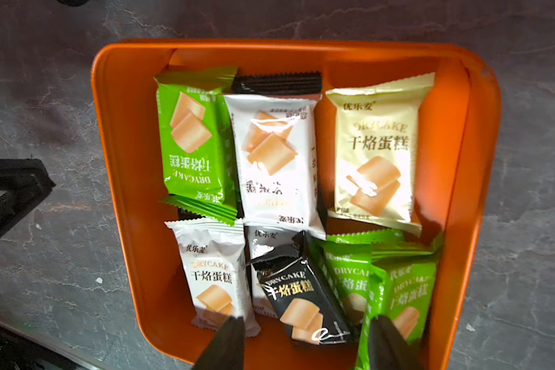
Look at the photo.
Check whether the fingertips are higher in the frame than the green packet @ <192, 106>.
nope

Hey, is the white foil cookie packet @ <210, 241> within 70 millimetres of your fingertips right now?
nope

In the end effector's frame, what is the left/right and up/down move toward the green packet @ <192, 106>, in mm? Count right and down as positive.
-63, -39

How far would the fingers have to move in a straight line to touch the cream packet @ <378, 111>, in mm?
106

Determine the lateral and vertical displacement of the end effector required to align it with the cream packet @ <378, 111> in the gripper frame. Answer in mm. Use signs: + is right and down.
38, -40

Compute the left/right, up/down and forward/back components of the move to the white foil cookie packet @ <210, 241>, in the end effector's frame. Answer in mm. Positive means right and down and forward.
-63, 45, 96

